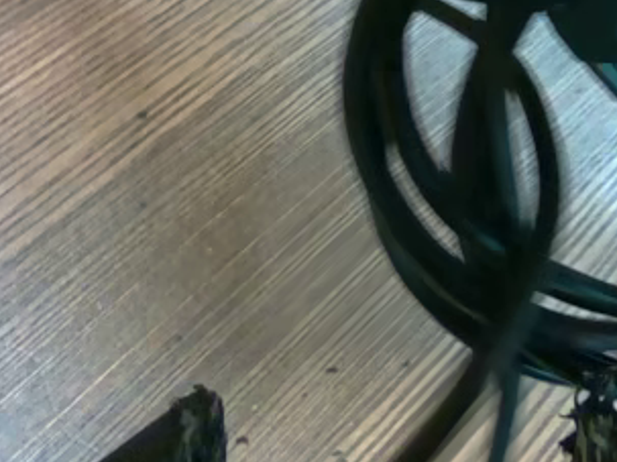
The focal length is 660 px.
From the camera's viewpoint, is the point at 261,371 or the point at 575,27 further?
the point at 261,371

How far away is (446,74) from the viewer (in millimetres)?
256

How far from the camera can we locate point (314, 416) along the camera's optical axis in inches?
9.62

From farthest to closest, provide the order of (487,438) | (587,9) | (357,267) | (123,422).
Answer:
(487,438) > (357,267) > (123,422) > (587,9)

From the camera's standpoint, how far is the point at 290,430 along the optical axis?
0.792 ft

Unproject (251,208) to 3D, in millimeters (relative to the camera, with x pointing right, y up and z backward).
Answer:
(-19, 8, -234)

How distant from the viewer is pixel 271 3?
23.3 cm

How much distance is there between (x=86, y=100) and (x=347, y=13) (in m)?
0.10

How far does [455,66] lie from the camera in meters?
0.26

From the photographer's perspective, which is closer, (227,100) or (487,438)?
(227,100)

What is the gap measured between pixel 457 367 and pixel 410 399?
0.077 feet

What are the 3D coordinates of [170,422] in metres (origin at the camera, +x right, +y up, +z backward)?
(-0.017, -0.023, -0.086)

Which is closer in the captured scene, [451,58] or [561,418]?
[451,58]

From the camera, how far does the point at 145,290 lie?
0.736 feet

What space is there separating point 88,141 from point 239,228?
0.06m

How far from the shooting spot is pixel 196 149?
228 mm

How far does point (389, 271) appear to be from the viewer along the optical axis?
251 mm

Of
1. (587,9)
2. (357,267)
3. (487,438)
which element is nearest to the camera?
(587,9)

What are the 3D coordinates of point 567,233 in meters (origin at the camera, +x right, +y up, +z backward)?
(0.114, -0.001, -0.278)

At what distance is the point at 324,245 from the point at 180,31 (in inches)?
3.47

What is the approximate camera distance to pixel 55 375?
21.7cm

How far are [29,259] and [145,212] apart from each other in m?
0.04

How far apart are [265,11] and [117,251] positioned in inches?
3.75
